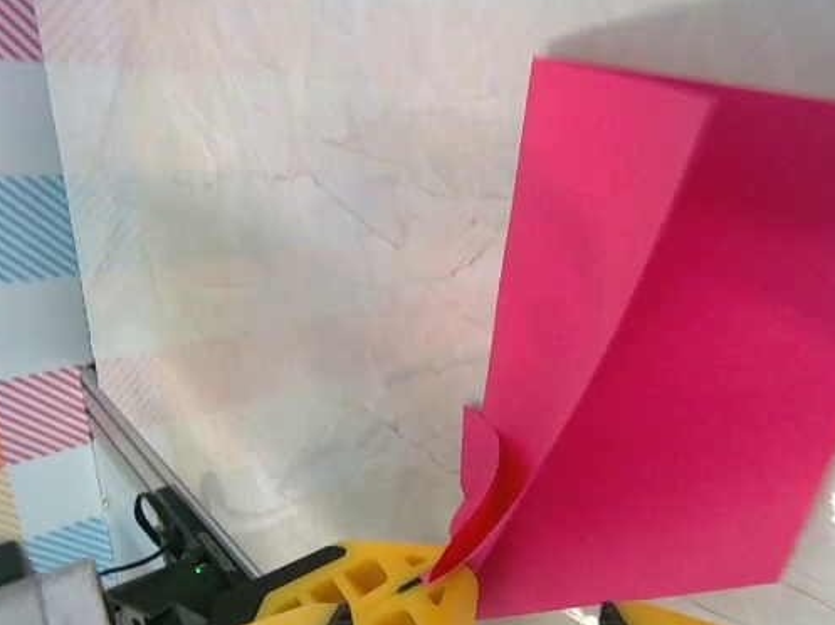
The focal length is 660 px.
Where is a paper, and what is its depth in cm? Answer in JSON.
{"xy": [719, 246], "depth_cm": 13.0}
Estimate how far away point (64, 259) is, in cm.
57.6
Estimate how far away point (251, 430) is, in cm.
34.9
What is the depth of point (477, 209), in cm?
18.8
